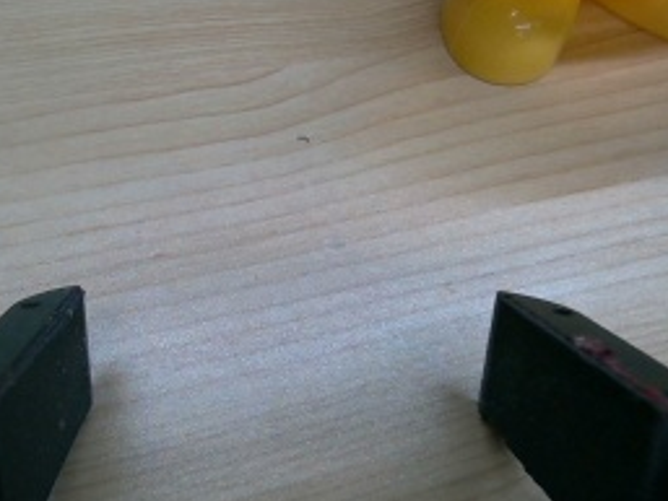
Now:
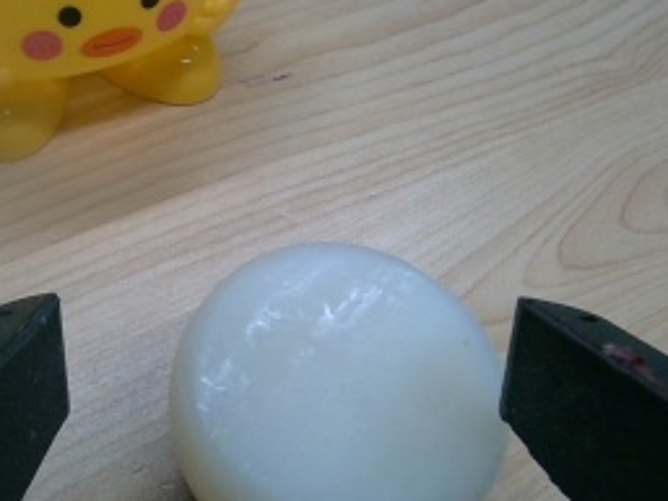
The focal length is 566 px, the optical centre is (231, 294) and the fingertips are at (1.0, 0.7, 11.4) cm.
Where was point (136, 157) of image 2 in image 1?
[660, 106]
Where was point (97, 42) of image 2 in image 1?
out of view
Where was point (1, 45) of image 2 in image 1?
out of view
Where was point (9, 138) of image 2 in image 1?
[519, 56]
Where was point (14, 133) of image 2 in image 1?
[528, 50]
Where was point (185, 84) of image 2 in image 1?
out of view
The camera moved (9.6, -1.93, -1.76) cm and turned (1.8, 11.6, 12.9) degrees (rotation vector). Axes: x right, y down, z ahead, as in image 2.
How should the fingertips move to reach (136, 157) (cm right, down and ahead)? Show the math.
Match in image 1: (660, 106)
Lens distortion: small
Without the rotation = (660, 106) rotated by (-1.8, -11.6, -12.9) degrees = (457, 77)
Disparity in x = 457 - 136 = 321 px
Pixels from centre = 457 - 231 = 226 px
Depth = (focal length * move right - pixels from centre * move ahead) / disparity = (566 * 9.6 - 226 * (-1.76)) / 321 = (5433.6 - (-397.76)) / 321 = 5831.36 / 321 = 18.2 cm
Right of the camera = (x - centre x) * depth / focal length = (136 - 231) * 18.2 / 566 = -3.1 cm
Down from the camera = (y - centre y) * depth / focal length = (157 - 294) * 18.2 / 566 = -4.4 cm
From the fingertips = (right, down, depth) - fingertips = (-3.1, -4.4, 18.2) - (1.0, 0.7, 11.4) = (-4.1, -5.1, 6.8) cm
Between the fingers? no
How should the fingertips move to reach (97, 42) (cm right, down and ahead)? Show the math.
Match in image 1: out of view, so can't triangulate
Depth ≈ 14.6 cm
Right of the camera = (x - centre x) * depth / focal length = (97 - 231) * 14.6 / 566 = -3.5 cm
Down from the camera = (y - centre y) * depth / focal length = (42 - 294) * 14.6 / 566 = -6.5 cm
From the fingertips = (right, down, depth) - fingertips = (-3.5, -6.5, 14.6) - (1.0, 0.7, 11.4) = (-4.5, -7.2, 3.2) cm
Between the fingers? no
